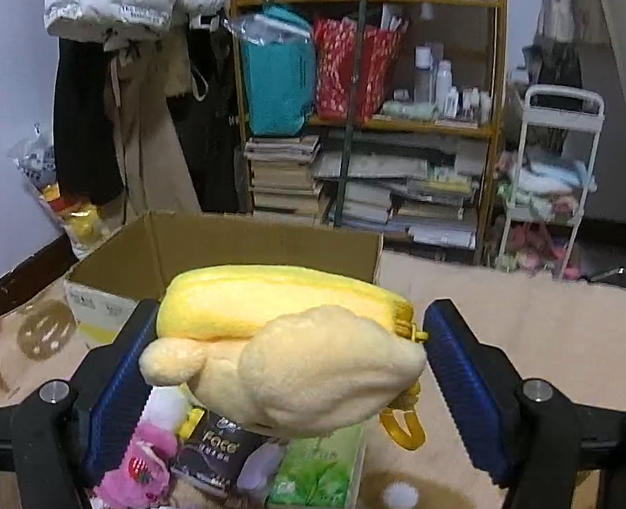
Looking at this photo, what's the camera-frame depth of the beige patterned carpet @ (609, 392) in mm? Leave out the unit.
324
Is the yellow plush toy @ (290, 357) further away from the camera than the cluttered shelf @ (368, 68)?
No
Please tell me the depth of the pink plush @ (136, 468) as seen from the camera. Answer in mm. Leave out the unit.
249
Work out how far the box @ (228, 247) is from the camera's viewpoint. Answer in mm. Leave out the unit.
416
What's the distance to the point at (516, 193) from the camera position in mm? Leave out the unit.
880
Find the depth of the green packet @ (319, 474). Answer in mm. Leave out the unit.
258
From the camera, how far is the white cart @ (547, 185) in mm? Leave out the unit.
854
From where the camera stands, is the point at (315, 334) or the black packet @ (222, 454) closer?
point at (315, 334)
